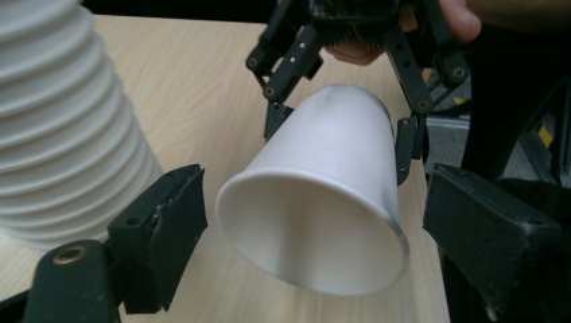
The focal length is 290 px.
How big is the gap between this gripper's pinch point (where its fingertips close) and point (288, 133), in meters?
0.02

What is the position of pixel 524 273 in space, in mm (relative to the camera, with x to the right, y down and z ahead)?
(47, 22, 56)

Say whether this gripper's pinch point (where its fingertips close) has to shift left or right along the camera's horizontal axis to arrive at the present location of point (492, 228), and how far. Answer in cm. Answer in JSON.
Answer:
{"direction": "right", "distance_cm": 3.5}

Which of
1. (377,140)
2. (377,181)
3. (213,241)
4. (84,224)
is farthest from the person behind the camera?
(213,241)

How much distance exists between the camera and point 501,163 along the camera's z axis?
436mm

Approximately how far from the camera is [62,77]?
117 mm

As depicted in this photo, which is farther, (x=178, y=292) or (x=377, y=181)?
(x=178, y=292)

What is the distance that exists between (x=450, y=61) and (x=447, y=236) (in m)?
0.11

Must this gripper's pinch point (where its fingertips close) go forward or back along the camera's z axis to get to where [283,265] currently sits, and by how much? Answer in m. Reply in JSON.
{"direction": "forward", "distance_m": 0.028}

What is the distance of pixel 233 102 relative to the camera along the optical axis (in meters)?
0.35

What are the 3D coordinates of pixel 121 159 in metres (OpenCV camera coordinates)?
(-0.088, -0.001, 0.157)

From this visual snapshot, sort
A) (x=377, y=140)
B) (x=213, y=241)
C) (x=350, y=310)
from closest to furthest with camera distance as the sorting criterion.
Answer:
(x=377, y=140) < (x=350, y=310) < (x=213, y=241)

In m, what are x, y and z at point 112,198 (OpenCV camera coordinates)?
(-0.094, 0.020, 0.157)

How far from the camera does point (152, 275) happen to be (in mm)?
64

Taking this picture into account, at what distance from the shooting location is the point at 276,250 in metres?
0.14

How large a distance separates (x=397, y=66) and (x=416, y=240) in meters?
0.14

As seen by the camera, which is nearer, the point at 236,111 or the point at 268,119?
the point at 268,119

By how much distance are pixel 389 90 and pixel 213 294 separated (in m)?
0.30

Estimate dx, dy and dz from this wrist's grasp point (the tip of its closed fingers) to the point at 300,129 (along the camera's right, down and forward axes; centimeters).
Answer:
(-0.3, -2.1, 1.2)

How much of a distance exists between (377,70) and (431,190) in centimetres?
34.7

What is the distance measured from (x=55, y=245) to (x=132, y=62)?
339 mm

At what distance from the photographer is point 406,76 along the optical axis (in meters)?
0.15

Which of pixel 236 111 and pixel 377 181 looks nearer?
pixel 377 181

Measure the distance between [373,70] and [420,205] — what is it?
0.718ft

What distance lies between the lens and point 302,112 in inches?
5.65

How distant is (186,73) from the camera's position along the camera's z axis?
0.40m

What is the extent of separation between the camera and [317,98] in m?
0.15
